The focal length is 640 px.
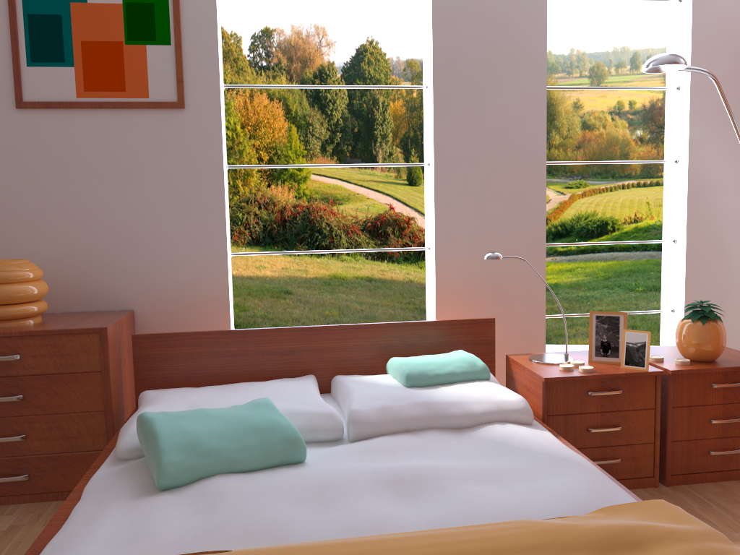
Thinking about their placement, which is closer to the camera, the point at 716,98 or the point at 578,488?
the point at 578,488

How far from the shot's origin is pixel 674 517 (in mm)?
1362

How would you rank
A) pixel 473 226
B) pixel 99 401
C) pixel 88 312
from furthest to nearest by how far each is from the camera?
pixel 473 226 > pixel 88 312 > pixel 99 401

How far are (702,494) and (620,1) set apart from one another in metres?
3.69

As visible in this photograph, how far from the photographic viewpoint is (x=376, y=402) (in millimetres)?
2055

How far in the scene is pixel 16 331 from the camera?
2.21 metres

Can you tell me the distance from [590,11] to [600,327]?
10.5 feet

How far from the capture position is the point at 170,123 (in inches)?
103

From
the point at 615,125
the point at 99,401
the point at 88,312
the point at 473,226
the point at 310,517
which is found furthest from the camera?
the point at 615,125

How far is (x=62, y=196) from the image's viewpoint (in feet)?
8.46

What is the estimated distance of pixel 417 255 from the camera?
491 centimetres

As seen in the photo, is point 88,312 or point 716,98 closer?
point 88,312

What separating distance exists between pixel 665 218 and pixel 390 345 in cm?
157

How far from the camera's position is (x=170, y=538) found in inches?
54.5

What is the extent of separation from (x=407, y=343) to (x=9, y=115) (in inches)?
71.3

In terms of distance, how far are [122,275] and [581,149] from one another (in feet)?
11.4

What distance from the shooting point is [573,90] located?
472 centimetres

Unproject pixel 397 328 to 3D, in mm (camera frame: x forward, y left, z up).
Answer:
(2564, -111, -204)

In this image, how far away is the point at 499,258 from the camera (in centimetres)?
234

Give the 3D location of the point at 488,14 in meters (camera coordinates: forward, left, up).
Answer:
(2.75, -0.51, 1.13)

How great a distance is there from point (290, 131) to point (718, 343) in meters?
3.30

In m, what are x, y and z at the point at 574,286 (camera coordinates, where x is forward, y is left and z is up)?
(4.86, -1.55, -0.07)

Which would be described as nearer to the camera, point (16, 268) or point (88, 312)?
point (16, 268)
